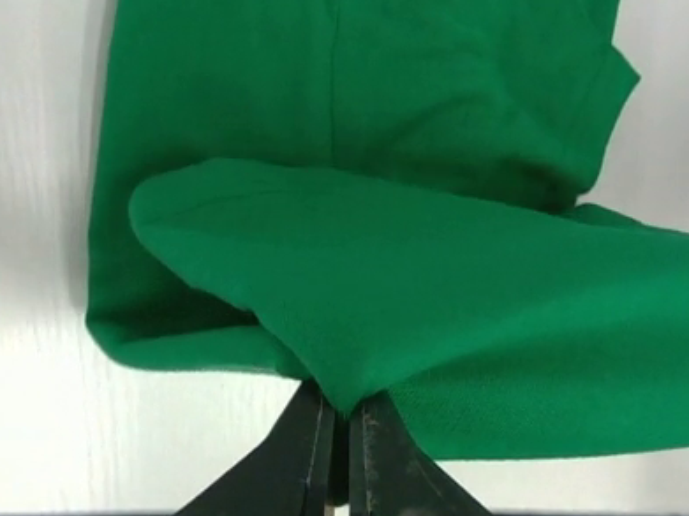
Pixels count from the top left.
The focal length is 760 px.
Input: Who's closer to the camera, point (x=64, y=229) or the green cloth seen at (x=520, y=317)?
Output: The green cloth seen at (x=520, y=317)
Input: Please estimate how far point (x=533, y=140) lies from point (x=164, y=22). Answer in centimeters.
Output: 16.8 centimeters
